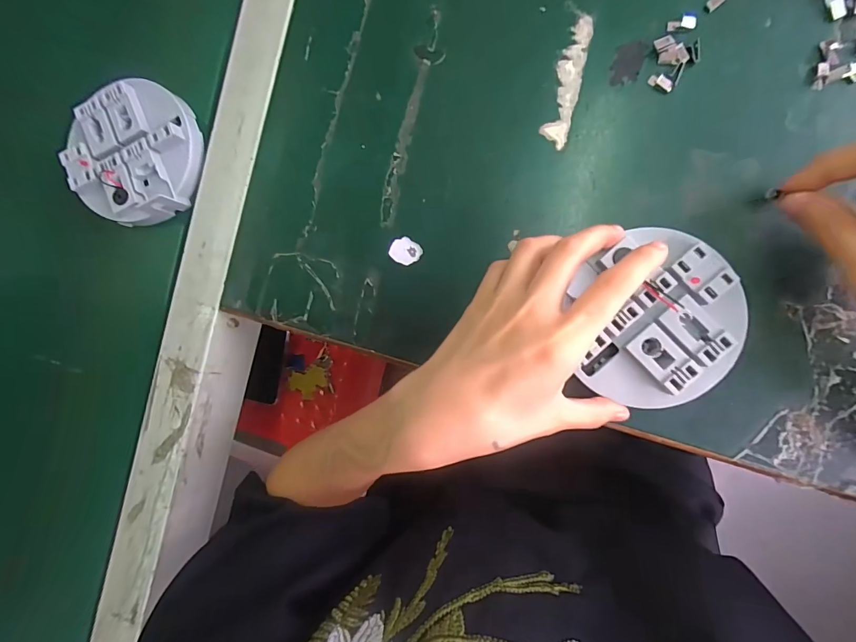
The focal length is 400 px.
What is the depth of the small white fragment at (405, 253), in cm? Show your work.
Edge pixels: (391, 243), (418, 260)
True size ≈ 2.2 cm
Apparent size = √((418 − 391)² + (260 − 243)²) = 32 px
Depth = focal length × true size ÷ apparent size = 400 × 2.2 ÷ 32 = 27.5 cm
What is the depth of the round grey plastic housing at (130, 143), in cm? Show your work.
Edge pixels: (130, 78), (130, 226)
True size ≈ 11.0 cm
Apparent size = 226 − 78 = 148 px
Depth = focal length × true size ÷ apparent size = 400 × 11.0 ÷ 148 = 29.7 cm
